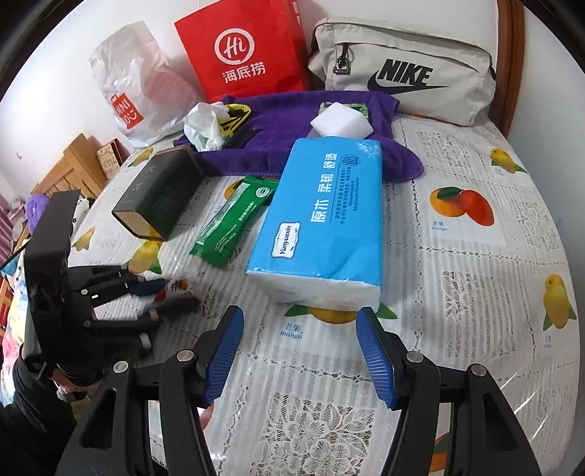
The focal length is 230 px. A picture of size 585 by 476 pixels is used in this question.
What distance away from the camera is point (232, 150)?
27.6cm

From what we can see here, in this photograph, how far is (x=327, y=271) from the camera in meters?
0.13

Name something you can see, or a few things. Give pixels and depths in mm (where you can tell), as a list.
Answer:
- white plastic bag (137, 90): 334 mm
- red paper bag (245, 52)
- beige pouch (404, 70): 277 mm
- blue tissue pack (325, 217): 154 mm

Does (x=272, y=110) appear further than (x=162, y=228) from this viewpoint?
Yes

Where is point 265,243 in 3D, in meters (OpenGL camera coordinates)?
(-0.019, -0.004, -0.157)

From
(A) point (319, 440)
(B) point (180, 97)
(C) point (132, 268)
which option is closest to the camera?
(A) point (319, 440)

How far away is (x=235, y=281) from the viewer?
0.21 meters

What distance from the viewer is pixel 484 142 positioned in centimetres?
26.9

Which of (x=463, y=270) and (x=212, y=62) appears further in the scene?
(x=212, y=62)

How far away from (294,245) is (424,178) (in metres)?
0.19

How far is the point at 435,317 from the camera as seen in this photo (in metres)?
0.15

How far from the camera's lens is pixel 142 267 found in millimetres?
249

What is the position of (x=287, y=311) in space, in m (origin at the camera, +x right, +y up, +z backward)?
(-0.004, -0.059, -0.181)

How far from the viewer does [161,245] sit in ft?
0.86

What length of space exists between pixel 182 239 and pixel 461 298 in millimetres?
301

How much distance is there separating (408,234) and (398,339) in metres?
0.14

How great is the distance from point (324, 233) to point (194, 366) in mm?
108

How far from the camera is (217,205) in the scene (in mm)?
280
